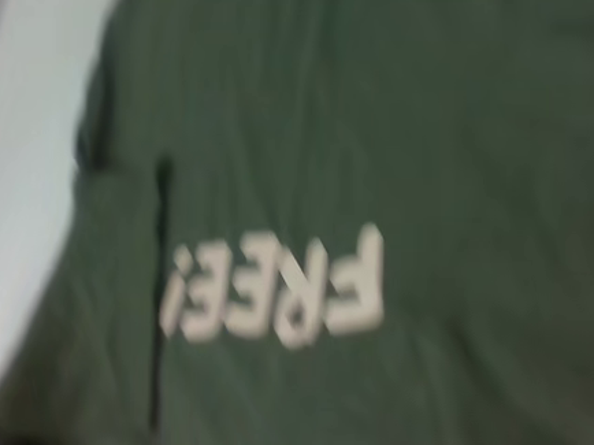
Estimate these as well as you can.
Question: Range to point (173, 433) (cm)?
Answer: about 45.5 cm

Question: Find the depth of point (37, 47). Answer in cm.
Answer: about 80.0 cm

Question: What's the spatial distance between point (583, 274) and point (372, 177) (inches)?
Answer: about 4.9 in

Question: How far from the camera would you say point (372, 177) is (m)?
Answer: about 0.396 m

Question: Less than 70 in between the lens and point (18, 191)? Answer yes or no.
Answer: yes

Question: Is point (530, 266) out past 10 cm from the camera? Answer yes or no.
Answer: yes

